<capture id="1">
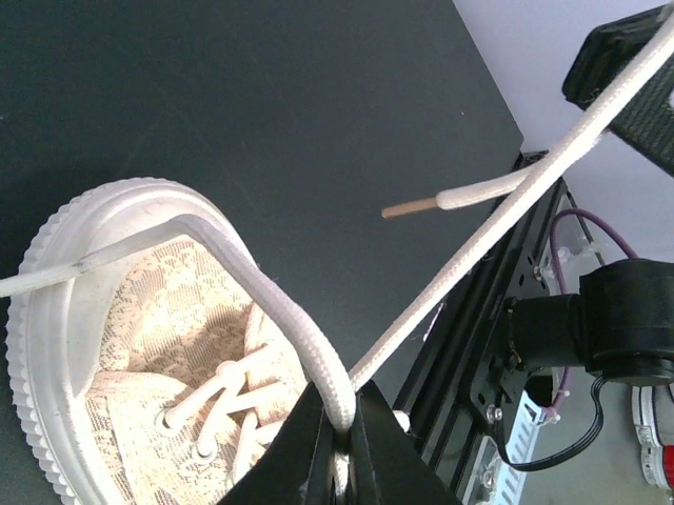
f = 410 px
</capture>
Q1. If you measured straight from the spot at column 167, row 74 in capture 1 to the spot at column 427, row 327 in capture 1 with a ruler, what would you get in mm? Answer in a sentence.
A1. The spot at column 427, row 327 in capture 1 lies at a distance from the spot at column 167, row 74 in capture 1 of about 244 millimetres.

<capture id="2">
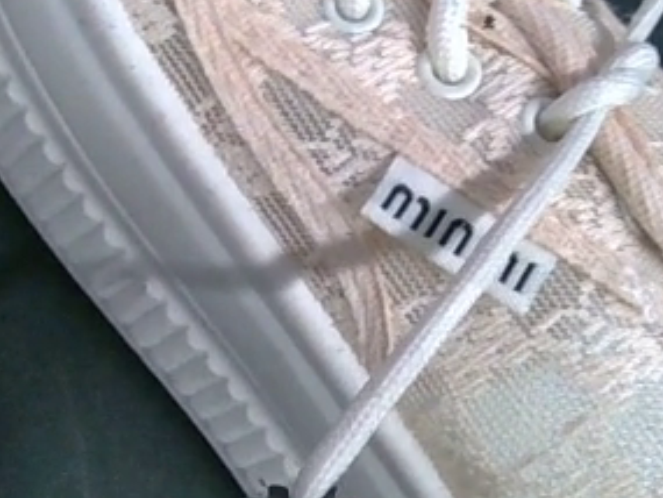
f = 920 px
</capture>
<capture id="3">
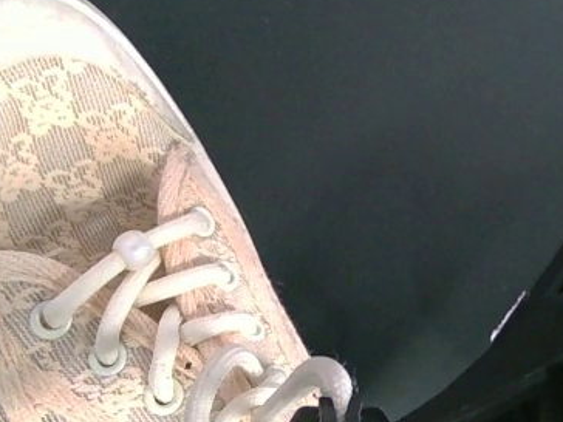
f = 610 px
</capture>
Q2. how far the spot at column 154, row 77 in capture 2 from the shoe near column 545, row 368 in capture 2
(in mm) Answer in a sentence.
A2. The shoe near column 545, row 368 in capture 2 lies at a distance from the spot at column 154, row 77 in capture 2 of about 64 millimetres.

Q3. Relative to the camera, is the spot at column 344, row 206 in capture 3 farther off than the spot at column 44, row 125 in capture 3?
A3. Yes.

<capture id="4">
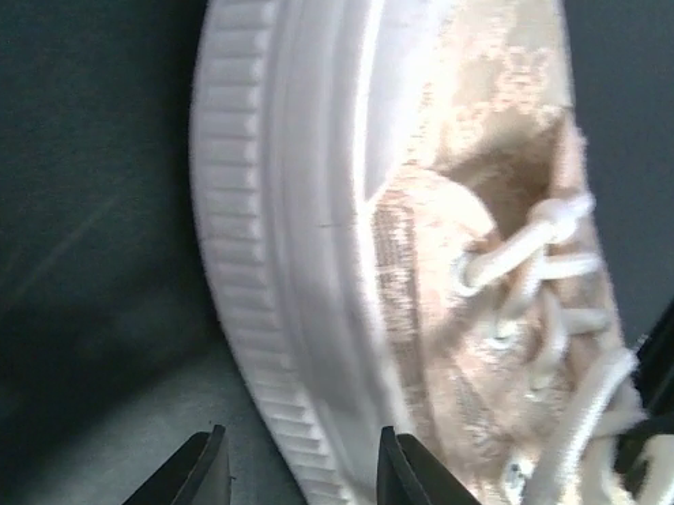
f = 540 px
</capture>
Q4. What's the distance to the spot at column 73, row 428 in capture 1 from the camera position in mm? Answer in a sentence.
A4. The picture puts the spot at column 73, row 428 in capture 1 at a depth of 126 millimetres.

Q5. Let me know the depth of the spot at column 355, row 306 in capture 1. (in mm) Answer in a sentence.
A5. The picture puts the spot at column 355, row 306 in capture 1 at a depth of 276 millimetres.

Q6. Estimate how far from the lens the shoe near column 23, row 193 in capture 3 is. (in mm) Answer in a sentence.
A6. The distance between the lens and the shoe near column 23, row 193 in capture 3 is 159 millimetres.

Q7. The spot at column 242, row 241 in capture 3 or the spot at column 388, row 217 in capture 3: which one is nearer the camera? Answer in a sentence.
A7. Comparing the spot at column 242, row 241 in capture 3 with the spot at column 388, row 217 in capture 3, the nearer to the camera is the spot at column 242, row 241 in capture 3.

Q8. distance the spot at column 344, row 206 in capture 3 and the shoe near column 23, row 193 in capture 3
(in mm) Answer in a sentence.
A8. The direct distance between the spot at column 344, row 206 in capture 3 and the shoe near column 23, row 193 in capture 3 works out to 139 millimetres.

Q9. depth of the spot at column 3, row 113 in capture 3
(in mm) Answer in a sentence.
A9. The camera sees the spot at column 3, row 113 in capture 3 at a depth of 148 millimetres.

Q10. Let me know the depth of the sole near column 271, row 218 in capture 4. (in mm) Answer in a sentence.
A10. The depth of the sole near column 271, row 218 in capture 4 is 101 millimetres.

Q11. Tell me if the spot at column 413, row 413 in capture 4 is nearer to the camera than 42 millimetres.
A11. No.

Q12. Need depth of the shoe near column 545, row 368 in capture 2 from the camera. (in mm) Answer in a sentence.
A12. The range from the camera to the shoe near column 545, row 368 in capture 2 is 119 millimetres.

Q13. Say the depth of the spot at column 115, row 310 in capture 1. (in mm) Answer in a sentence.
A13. In camera coordinates, the spot at column 115, row 310 in capture 1 has a depth of 136 millimetres.

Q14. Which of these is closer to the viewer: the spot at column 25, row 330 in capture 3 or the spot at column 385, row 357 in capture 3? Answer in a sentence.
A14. Between the spot at column 25, row 330 in capture 3 and the spot at column 385, row 357 in capture 3, the lens is nearest to the spot at column 25, row 330 in capture 3.

